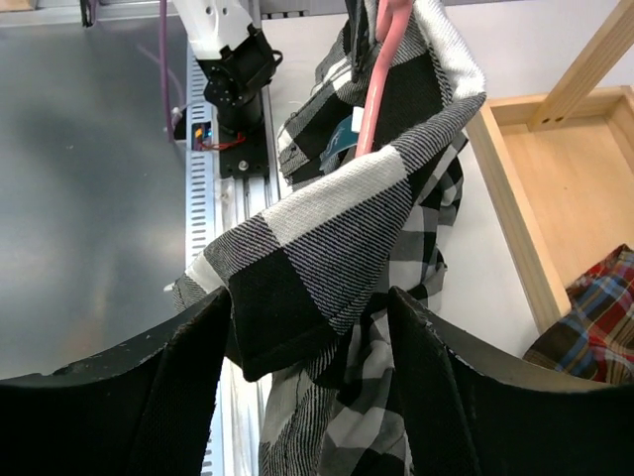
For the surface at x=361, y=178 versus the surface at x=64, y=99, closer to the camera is the surface at x=361, y=178.
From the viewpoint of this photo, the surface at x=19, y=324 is 0.464 meters away.
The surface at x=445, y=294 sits 0.491 meters from the camera.
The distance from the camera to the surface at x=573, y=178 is 0.558 meters.
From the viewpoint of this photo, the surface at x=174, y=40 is 0.664 meters away.
